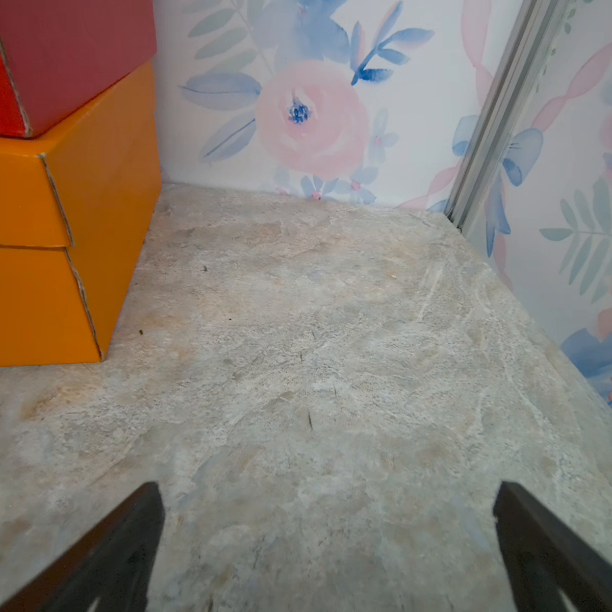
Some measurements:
Operator: 2 inches forward along the gripper axis — would that still leave it short of the bottom orange box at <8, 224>?
A: No
B: Yes
Robot: B
Operator: is the gripper right of the bottom orange box
A: No
B: Yes
Robot: B
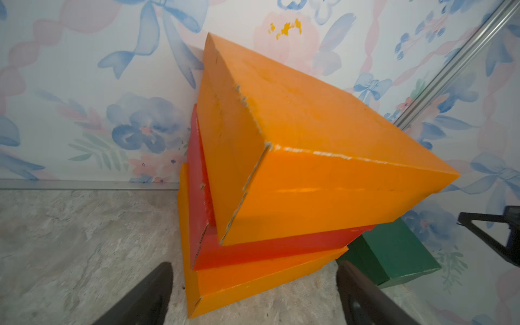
Operator: 7 inches forward along the gripper axis — would that still leave it short of the bottom orange box at <217, 287>?
A: Yes
B: No
Robot: B
Operator: is the gripper right of the red box at <210, 255>
A: Yes
B: No
Robot: A
